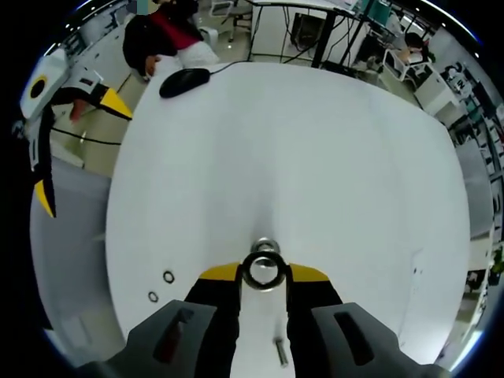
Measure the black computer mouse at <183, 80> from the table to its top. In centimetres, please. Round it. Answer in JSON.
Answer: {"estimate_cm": 3}
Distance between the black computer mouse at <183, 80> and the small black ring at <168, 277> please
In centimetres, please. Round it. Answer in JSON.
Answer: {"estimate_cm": 34}
